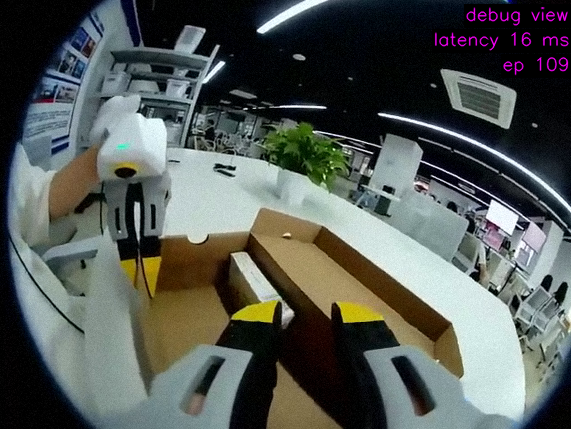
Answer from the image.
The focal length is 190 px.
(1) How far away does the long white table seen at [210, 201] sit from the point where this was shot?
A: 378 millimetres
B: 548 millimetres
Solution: B
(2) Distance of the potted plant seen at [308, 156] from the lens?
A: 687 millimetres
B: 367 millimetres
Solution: A
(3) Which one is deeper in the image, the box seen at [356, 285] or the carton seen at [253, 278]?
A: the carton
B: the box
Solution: B
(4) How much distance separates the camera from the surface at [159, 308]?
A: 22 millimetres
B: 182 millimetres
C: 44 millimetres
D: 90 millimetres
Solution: B
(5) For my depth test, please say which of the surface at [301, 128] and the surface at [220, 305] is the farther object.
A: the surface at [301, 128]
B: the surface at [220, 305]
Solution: A
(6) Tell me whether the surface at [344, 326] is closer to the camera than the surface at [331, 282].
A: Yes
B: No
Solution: A
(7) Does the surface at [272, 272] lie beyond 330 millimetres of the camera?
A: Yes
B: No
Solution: B
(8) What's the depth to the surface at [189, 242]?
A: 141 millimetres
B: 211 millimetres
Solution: B
